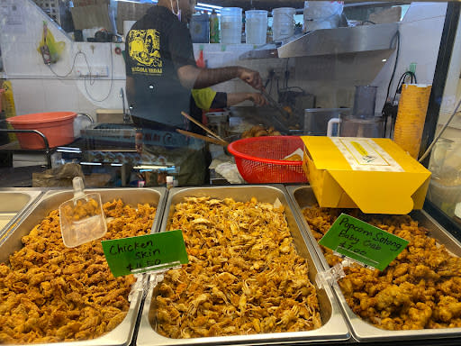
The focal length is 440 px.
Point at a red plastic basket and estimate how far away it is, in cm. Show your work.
Location: (268, 159)
Endpoints: (229, 151), (302, 165)
Apparent size = √((302 − 229)² + (165 − 151)²) = 74 px
Actual size ≈ 23.5 cm
Depth = focal length × actual size ÷ apparent size = 440 × 23.5 ÷ 74 = 139.7 cm
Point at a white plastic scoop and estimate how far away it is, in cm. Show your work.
Location: (82, 216)
Endpoints: (79, 244), (80, 177)
Apparent size = √((80 − 79)² + (244 − 177)²) = 67 px
Actual size ≈ 18.2 cm
Depth = focal length × actual size ÷ apparent size = 440 × 18.2 ÷ 67 = 119.5 cm
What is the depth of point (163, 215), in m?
1.236
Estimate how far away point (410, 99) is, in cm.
124.5
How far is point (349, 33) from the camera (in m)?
1.804
